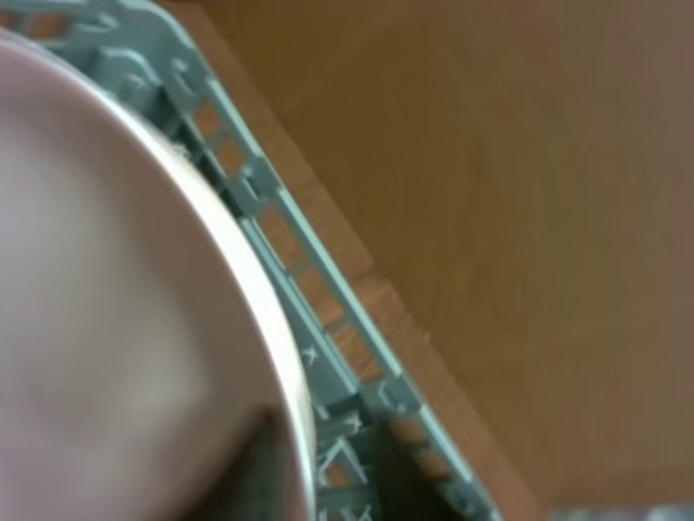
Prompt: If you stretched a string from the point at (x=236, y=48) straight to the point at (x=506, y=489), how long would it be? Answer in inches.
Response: 22.9

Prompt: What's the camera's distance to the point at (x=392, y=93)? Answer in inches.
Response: 17.9

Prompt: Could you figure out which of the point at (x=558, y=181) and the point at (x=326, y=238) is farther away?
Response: point at (x=326, y=238)

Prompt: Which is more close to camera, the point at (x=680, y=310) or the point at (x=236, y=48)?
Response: point at (x=680, y=310)

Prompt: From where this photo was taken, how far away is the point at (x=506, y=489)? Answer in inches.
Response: 21.2

